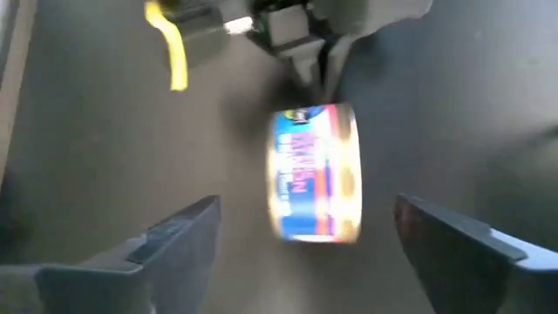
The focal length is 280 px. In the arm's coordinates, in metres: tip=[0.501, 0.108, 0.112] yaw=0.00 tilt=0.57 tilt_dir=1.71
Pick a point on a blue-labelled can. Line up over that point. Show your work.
Blue-labelled can: at (315, 180)
Spot straight below the gripper: (309, 209)
Offset right in the image ≈ 0.003 m
Offset up in the image ≈ 0.015 m
Image right, in the arm's axes = (cos(yaw), sin(yaw)) = (cos(0.00), sin(0.00)) = (1.000, 0.000)
Image up, in the arm's axes = (-sin(yaw), cos(yaw)) = (0.000, 1.000)
Move = offset right · image right + offset up · image up = 0.003 · (1.000, 0.000) + 0.015 · (0.000, 1.000) = (0.003, 0.015) m
Target = tip + move = (0.501, 0.108) + (0.003, 0.015) = (0.504, 0.123) m
Length of the move = √(0.003² + 0.015²) = 0.015 m
Already lined up (within 0.02 m)? 0.015 < 0.02, so yes
